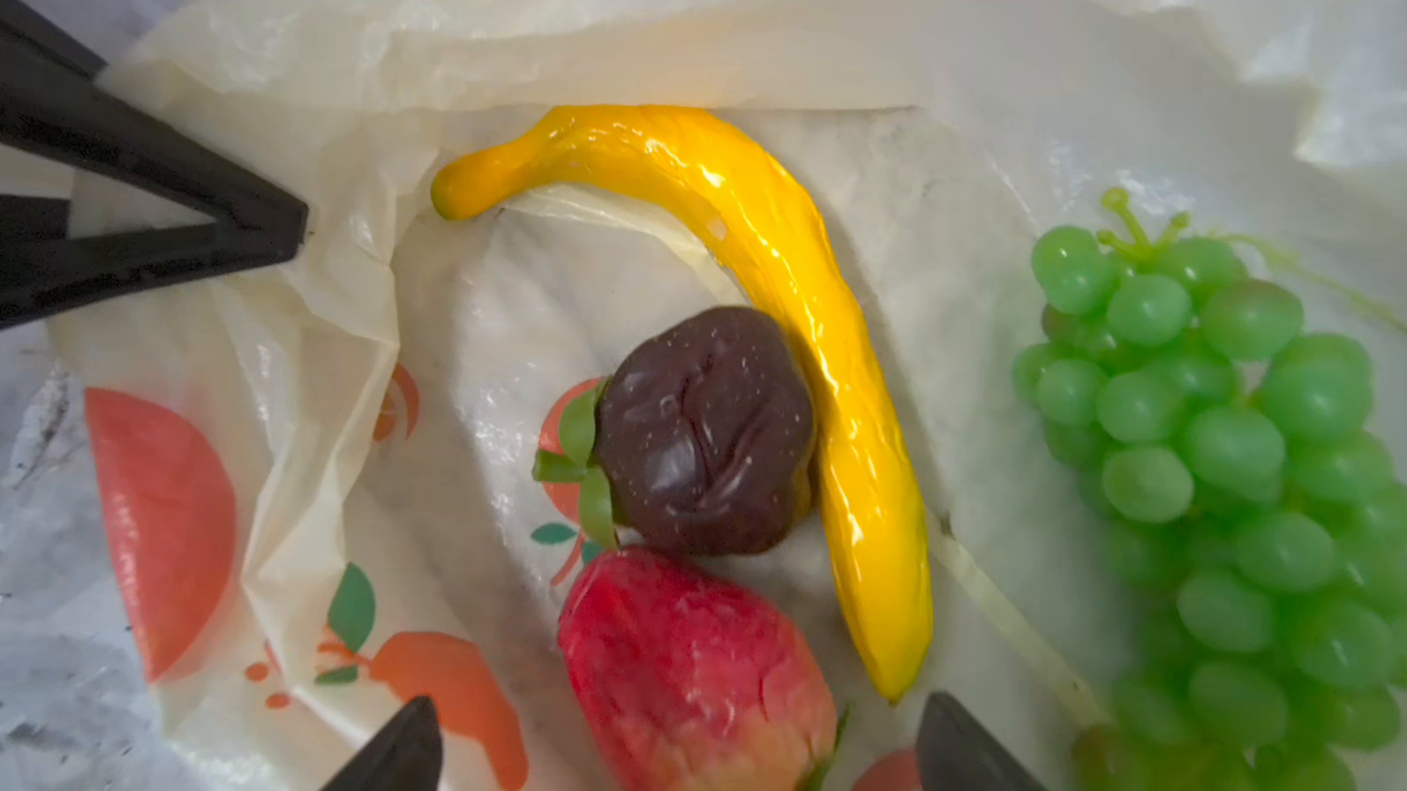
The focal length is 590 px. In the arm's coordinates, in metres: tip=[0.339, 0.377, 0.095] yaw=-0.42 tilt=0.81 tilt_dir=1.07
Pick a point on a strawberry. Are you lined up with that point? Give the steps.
Strawberry: at (688, 687)
Where the gripper would land if lowered straight down: (674, 706)
Offset right in the picture ≈ 0.004 m
Offset up in the picture ≈ 0.004 m
Picture right, in the arm's axes = (cos(yaw), sin(yaw)) = (cos(-0.42), sin(-0.42)) = (0.913, -0.408)
Picture up, in the arm's axes = (-sin(yaw), cos(yaw)) = (0.408, 0.913)
Move = offset right × picture right + offset up × picture up = 0.004 × (0.913, -0.408) + 0.004 × (0.408, 0.913) = (0.005, 0.002) m
Target = tip + move = (0.339, 0.377) + (0.005, 0.002) = (0.344, 0.379) m
Length of the move = √(0.005² + 0.002²) = 0.005 m
Lined up (within 0.02 m)? 0.005 < 0.02, so yes
